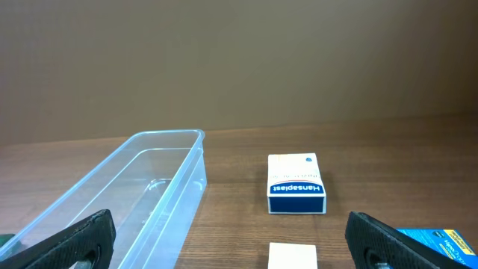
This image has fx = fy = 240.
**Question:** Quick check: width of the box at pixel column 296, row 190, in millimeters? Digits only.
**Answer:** 76

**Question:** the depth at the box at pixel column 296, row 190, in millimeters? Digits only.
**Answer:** 337

